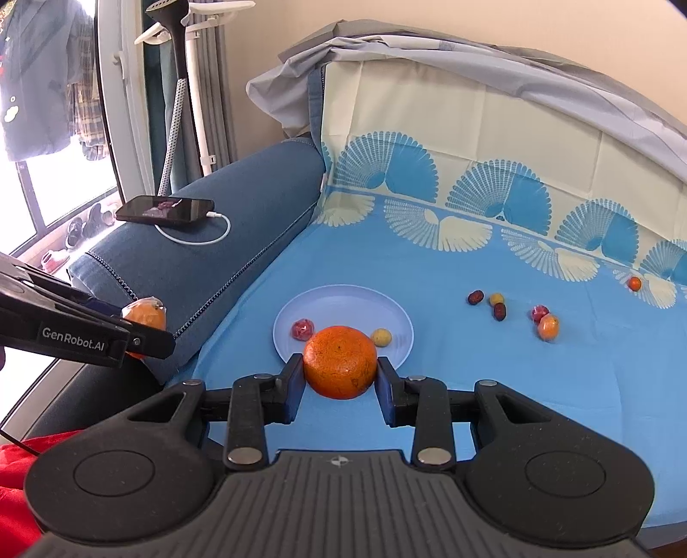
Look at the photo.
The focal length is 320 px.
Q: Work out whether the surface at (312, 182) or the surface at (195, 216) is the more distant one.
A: The surface at (312, 182)
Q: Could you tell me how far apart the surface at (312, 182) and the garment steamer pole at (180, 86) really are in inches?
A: About 18.9 inches
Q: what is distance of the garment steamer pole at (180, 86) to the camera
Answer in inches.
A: About 26.3 inches
